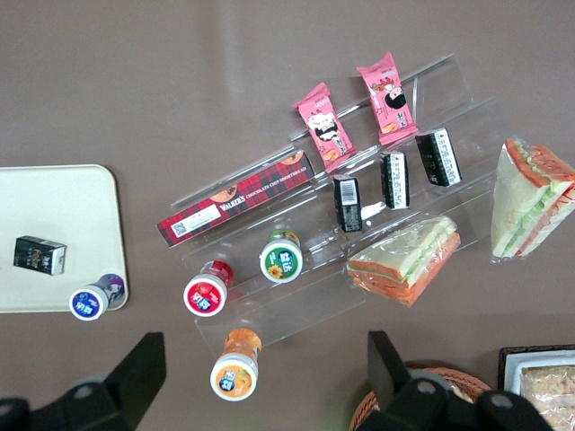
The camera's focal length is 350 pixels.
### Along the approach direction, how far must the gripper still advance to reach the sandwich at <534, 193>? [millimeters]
About 210mm

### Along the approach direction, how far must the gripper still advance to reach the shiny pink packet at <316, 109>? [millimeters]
About 383mm

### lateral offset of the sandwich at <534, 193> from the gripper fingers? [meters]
Right 0.260m

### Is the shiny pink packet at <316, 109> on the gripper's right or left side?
Right

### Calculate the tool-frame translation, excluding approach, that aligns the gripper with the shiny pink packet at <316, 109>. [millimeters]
Right 45mm, up 163mm

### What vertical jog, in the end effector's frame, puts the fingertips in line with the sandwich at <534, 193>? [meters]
Up 0.050m

